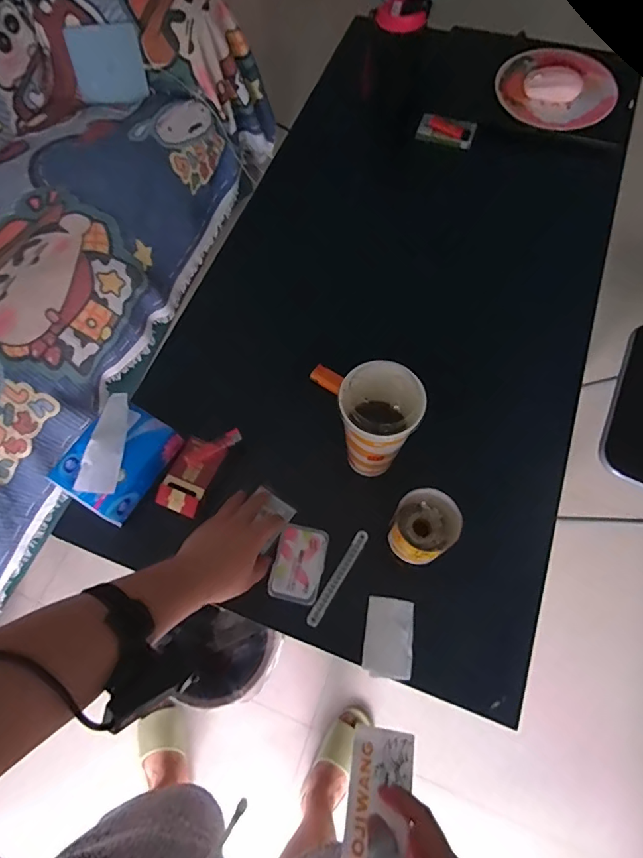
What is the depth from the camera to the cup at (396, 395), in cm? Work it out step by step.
Edges: (376, 359), (376, 477)
True span across the view ≈ 13.4 cm
Apparent span = 477 − 359 = 118 px
Focal length ≈ 470 px
Depth = focal length × true span / apparent span = 470 × 13.4 / 118 = 53.4 cm
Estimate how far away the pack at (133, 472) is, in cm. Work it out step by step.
Edges: (151, 415), (81, 505)
True span across the view ≈ 14.3 cm
Apparent span = √((151 − 81)² + (505 − 415)²) = 114 px
Depth = focal length × true span / apparent span = 470 × 14.3 / 114 = 59.0 cm
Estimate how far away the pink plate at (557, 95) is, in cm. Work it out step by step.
Edges: (494, 90), (619, 90)
True span across the view ≈ 22.6 cm
Apparent span = 619 − 494 = 125 px
Depth = focal length × true span / apparent span = 470 × 22.6 / 125 = 85.0 cm
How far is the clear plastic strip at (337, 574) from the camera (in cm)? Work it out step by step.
Edges: (365, 531), (309, 626)
True span across the view ≈ 13.4 cm
Apparent span = √((365 − 309)² + (626 − 531)²) = 110 px
Depth = focal length × true span / apparent span = 470 × 13.4 / 110 = 57.3 cm
